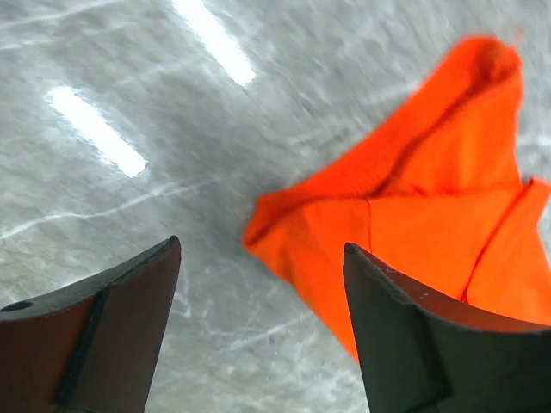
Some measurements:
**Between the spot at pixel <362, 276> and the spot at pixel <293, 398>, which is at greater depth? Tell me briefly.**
It's the spot at pixel <293, 398>.

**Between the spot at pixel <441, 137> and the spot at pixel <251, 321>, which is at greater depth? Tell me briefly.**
It's the spot at pixel <251, 321>.

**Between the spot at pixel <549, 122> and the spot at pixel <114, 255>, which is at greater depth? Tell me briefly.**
It's the spot at pixel <549, 122>.

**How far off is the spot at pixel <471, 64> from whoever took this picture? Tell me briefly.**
21.9 cm or so.

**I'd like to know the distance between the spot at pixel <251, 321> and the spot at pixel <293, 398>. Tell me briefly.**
That's roughly 9.4 cm.

